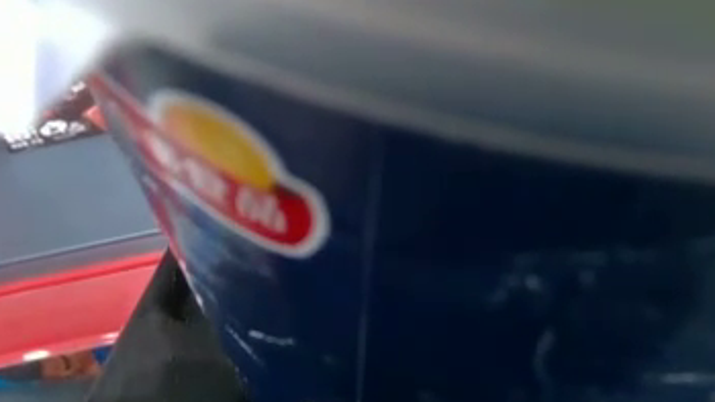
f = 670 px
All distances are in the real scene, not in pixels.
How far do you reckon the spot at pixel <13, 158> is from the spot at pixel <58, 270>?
7.1 centimeters

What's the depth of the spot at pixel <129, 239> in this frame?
28.7 centimeters

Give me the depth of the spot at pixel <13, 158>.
31.4 centimeters

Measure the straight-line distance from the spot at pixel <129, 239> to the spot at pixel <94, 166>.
4.7 centimeters

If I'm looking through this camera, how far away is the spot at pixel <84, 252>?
28.3 centimeters

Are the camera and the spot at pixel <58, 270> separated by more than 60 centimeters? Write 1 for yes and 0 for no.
0

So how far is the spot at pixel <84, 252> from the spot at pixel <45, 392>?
41.0 centimeters

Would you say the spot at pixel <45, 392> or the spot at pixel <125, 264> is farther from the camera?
the spot at pixel <45, 392>

